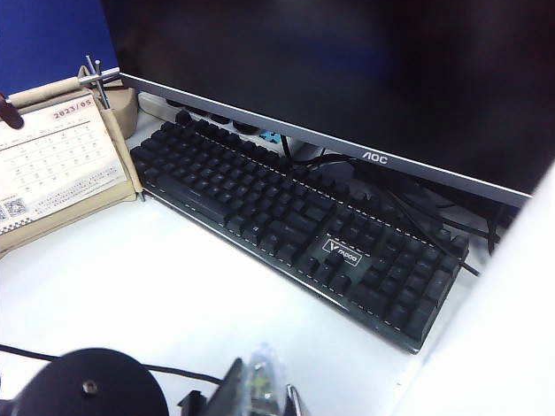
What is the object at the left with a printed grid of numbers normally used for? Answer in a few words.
Checking dates

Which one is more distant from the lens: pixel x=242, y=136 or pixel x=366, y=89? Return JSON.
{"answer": "pixel x=242, y=136"}

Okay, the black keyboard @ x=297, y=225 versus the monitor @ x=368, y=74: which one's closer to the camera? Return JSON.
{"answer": "monitor"}

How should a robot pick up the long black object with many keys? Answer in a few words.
Grip its edges, avoid pressing keys

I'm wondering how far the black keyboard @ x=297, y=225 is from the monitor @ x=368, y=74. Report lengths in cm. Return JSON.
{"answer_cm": 18.3}

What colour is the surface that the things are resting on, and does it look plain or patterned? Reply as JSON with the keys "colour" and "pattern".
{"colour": "white", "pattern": "plain"}

